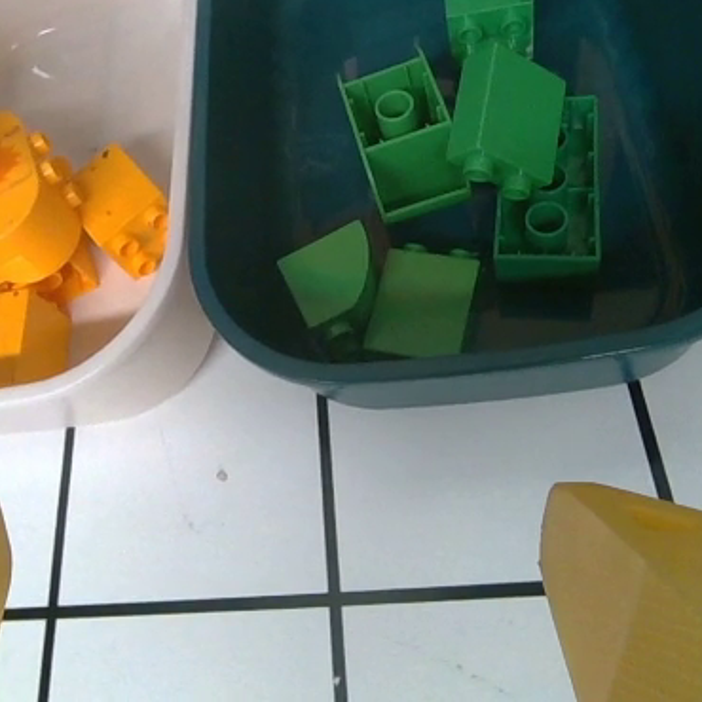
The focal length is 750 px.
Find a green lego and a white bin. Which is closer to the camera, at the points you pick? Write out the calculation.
Green lego: pixel (399, 118), depth ~ 25.4 cm
White bin: pixel (61, 8), depth ~ 38.8 cm
Compare the depths: 25.4 < 38.8
Closer to the camera: green lego
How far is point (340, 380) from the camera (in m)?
0.194
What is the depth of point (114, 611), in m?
0.250
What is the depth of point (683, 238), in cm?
24.1
